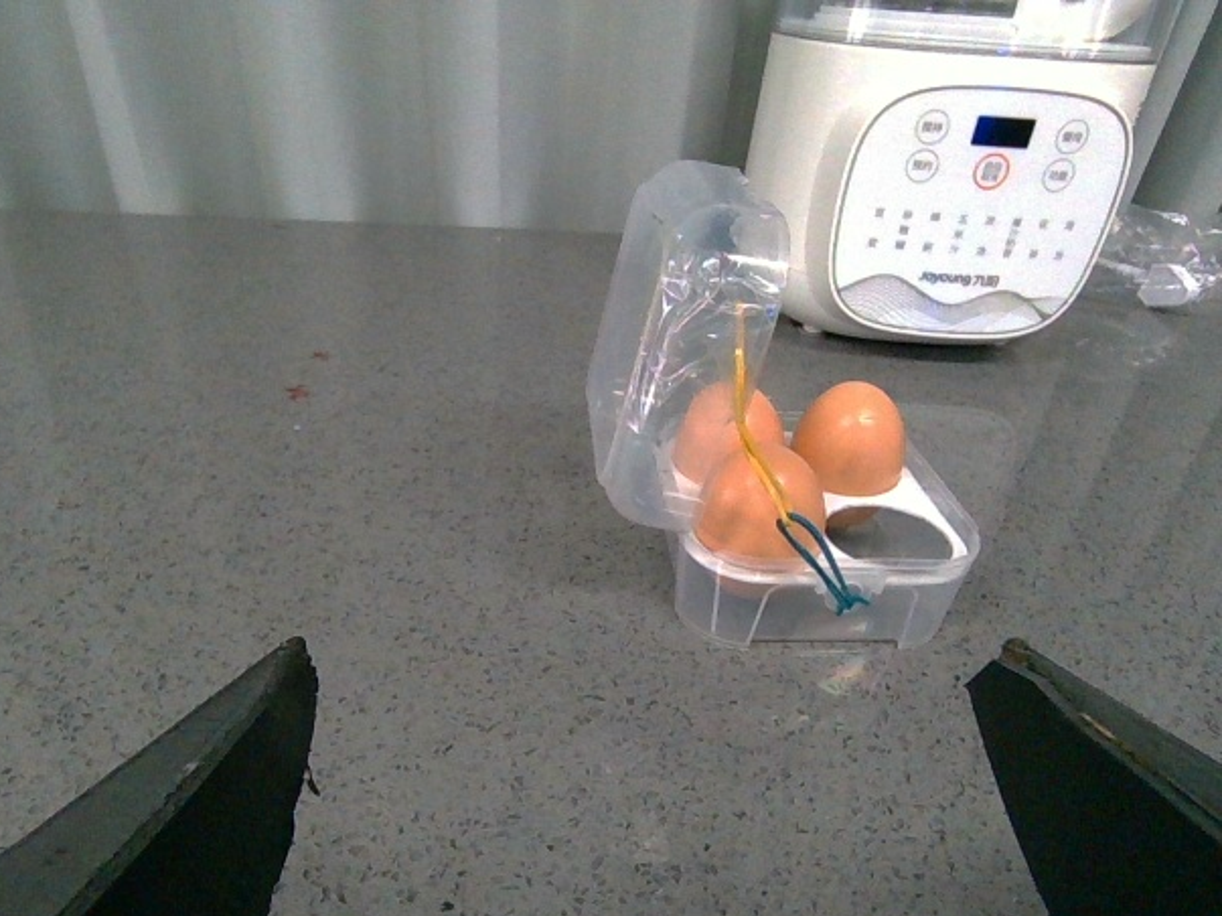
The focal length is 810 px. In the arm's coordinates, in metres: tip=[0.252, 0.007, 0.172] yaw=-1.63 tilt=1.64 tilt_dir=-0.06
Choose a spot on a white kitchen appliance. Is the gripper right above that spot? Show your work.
White kitchen appliance: at (961, 181)
Going straight down, the gripper lands: below the image
Error right in the image ≈ 0.199 m
Error up in the image ≈ 0.373 m
Image right, in the arm's axes = (cos(yaw), sin(yaw)) = (cos(-1.63), sin(-1.63)) = (-0.059, -0.998)
Image up, in the arm's axes = (-sin(yaw), cos(yaw)) = (0.998, -0.059)
Move = error right × image right + error up × image up = 0.199 × (-0.059, -0.998) + 0.373 × (0.998, -0.059) = (0.361, -0.221) m
Target = tip + move = (0.252, 0.007) + (0.361, -0.221) = (0.613, -0.214) m
Distance to move = √(0.361² + (-0.221)²) = 0.423 m
Lined up (within 0.02 m)? 0.423 ≥ 0.02, so no
